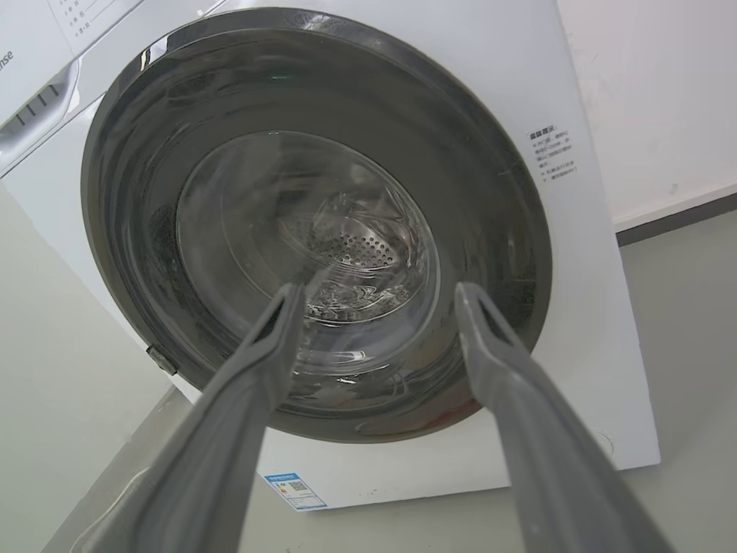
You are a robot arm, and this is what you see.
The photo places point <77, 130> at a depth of 39.7cm.
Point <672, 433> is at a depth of 55.2cm.
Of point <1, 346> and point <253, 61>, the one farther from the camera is point <1, 346>.
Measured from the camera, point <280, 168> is 39.1cm away.
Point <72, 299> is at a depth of 121.0cm.
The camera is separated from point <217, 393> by 7.7cm.
